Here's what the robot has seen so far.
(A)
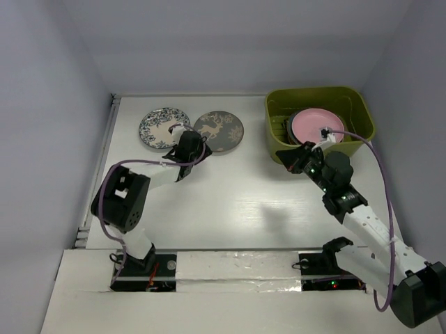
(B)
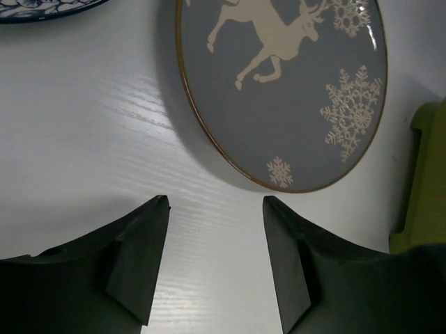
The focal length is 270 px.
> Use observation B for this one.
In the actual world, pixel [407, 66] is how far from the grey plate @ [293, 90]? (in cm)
Somewhere around 19.0cm.
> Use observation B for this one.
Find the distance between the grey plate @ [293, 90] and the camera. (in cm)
Estimated at 22.0cm.
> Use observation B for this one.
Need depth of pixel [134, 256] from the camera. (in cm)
The camera is 9.7cm from pixel [134, 256].
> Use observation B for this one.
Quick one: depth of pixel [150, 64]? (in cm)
17.2cm or so.
